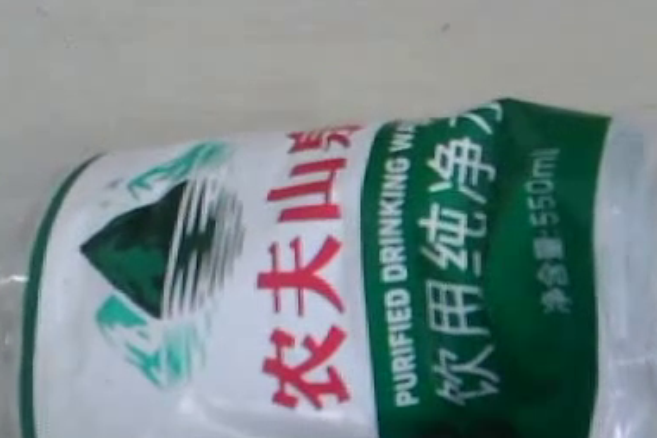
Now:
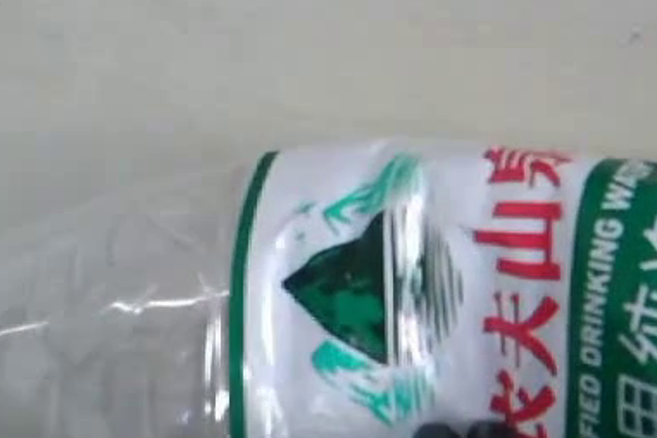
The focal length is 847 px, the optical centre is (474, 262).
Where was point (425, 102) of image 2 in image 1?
[263, 64]
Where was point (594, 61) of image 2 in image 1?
[398, 22]
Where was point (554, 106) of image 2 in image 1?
[368, 61]
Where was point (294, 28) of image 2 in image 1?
[153, 7]
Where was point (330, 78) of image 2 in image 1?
[184, 48]
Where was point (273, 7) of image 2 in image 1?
out of view
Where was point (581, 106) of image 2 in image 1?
[390, 60]
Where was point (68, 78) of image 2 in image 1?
out of view
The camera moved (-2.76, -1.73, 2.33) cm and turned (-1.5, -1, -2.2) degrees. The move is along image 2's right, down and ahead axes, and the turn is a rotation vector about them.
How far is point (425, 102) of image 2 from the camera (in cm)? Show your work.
In image 1: (263, 64)
Lens distortion: small
Without the rotation = (263, 64) rotated by (1.5, 1, 2.2) degrees = (285, 34)
Parallax in x = 285 - 425 = -140 px
Pixels from centre = 285 - 474 = -189 px
Depth = (focal length × move right - pixels from centre × move ahead) / parallax = (847 × (-2.76) - (-189) × 2.33) / (-140) = (-2337.72 - (-440.37)) / (-140) = -1897.35 / (-140) = 13.6 cm
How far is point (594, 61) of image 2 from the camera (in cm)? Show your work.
In image 1: (398, 22)
Lens distortion: small
Without the rotation = (398, 22) rotated by (1.5, 1, 2.2) degrees = (422, -4)
Parallax in x = 422 - 594 = -172 px
Pixels from centre = 422 - 474 = -52 px
Depth = (focal length × move right - pixels from centre × move ahead) / parallax = (847 × (-2.76) - (-52) × 2.33) / (-172) = (-2337.72 - (-121.16)) / (-172) = -2216.56 / (-172) = 12.9 cm
